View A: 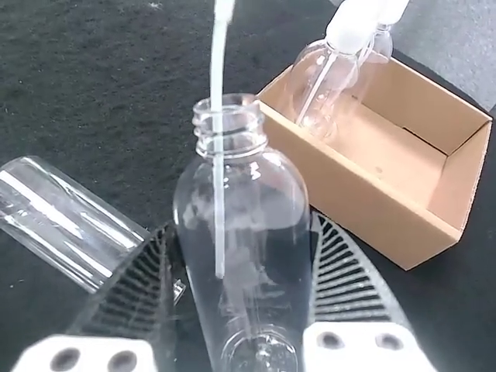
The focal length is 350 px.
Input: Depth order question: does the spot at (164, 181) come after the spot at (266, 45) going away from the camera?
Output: No.
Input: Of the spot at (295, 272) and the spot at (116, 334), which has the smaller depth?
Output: The spot at (116, 334), I think.
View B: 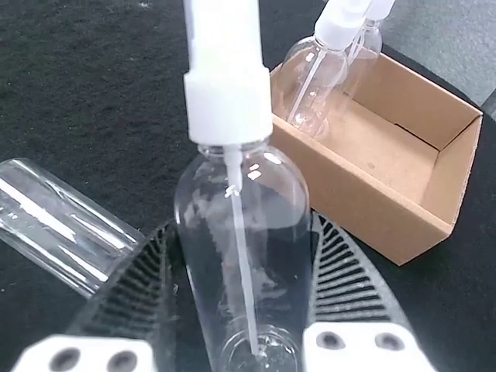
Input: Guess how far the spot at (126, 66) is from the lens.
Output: 29.8cm or so.
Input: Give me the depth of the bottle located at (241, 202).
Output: The camera is 10.6cm from the bottle located at (241, 202).
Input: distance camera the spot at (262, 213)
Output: Roughly 10.8cm from the viewpoint.
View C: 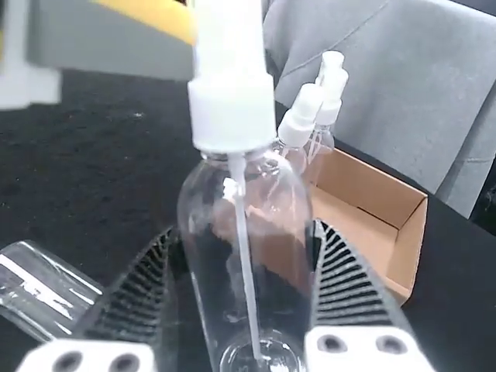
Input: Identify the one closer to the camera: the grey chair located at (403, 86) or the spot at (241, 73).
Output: The closer one is the spot at (241, 73).
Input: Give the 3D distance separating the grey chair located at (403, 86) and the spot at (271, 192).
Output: Estimated: 60.4cm.
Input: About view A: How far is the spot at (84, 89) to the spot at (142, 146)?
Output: ~7.1cm
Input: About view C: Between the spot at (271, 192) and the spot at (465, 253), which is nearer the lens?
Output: The spot at (271, 192) is nearer.
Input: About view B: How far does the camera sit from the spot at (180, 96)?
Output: Around 29.3cm.
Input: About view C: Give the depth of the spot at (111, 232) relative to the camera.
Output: The camera is 27.7cm from the spot at (111, 232).
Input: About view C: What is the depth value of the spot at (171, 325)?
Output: It's about 9.7cm away.
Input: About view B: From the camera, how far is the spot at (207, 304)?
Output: Estimated at 12.4cm.
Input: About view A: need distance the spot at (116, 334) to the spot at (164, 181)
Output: Approximately 16.5cm.
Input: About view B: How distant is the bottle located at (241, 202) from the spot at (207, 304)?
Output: Somewhere around 4.3cm.
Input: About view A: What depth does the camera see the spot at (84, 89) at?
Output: That's 27.3cm.
